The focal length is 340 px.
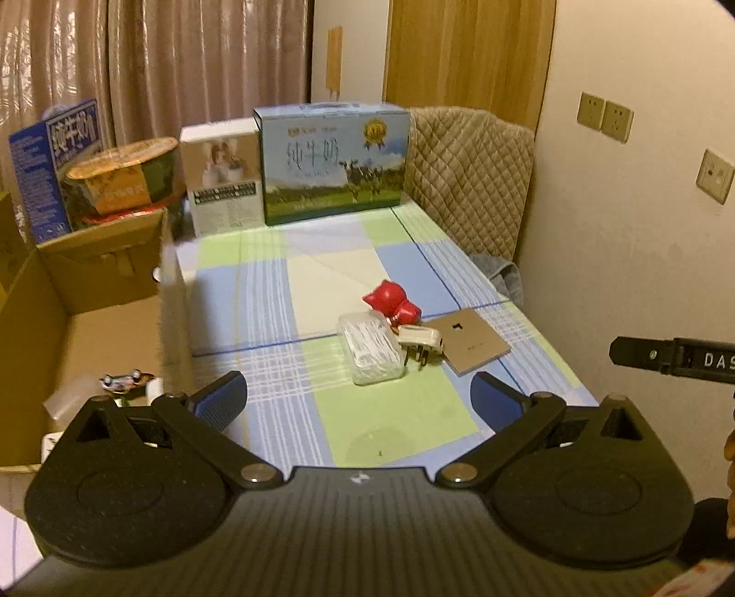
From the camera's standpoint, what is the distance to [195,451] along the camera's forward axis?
0.214 feet

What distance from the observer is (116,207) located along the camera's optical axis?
0.444m

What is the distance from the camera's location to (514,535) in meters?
0.041

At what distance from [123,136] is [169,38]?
1.518ft

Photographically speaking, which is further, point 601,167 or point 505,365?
point 601,167

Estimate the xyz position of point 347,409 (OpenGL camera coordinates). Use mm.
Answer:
(-13, -120, -333)

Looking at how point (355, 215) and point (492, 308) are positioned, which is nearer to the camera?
point (492, 308)

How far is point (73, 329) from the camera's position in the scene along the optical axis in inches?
14.33

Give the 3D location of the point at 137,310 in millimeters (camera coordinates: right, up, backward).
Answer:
(-313, -27, -411)

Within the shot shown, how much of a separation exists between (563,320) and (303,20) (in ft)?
4.880

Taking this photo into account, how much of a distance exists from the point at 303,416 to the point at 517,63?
95.0 centimetres

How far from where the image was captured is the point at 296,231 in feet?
1.952

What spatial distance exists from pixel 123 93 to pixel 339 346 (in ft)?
4.558

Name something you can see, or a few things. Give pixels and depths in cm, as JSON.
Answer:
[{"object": "cardboard box", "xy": [92, 294], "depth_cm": 38.4}]

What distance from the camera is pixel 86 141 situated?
1.479 feet

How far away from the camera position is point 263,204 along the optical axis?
578mm

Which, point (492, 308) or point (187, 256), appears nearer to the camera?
point (492, 308)

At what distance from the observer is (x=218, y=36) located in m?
1.036
